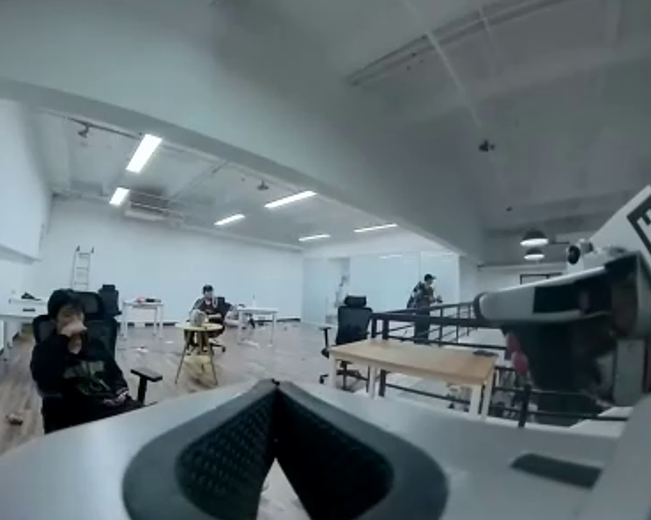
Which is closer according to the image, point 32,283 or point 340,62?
point 340,62

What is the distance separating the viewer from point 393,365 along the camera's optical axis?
5.960 ft

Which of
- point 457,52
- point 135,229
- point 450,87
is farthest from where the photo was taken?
point 135,229

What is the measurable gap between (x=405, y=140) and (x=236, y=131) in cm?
276.9

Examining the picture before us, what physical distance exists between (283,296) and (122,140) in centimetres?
497.6

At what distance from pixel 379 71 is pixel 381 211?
1535 millimetres

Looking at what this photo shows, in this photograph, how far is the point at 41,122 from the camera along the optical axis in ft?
6.438

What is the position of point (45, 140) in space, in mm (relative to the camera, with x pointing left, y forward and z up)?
(3949, 2323, 1753)

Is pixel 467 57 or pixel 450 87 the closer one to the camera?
pixel 467 57

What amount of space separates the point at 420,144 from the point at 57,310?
4.561 metres

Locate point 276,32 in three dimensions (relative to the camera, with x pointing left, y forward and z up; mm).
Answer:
(337, 1847, 1972)

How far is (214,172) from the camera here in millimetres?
4376

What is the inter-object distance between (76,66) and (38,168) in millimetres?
3608

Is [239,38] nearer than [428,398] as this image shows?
Yes

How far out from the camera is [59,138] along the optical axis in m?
2.414

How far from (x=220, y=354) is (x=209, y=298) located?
1.016 meters

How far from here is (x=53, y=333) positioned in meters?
0.933

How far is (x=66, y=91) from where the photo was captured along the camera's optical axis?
78.9cm

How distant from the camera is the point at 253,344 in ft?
17.035

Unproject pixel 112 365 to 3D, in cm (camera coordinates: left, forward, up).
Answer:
(118.6, 116.5, -62.8)

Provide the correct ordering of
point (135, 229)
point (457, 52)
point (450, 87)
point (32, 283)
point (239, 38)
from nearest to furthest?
point (239, 38) → point (457, 52) → point (450, 87) → point (32, 283) → point (135, 229)

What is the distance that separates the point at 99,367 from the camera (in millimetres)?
1062

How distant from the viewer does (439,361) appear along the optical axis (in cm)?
185.8
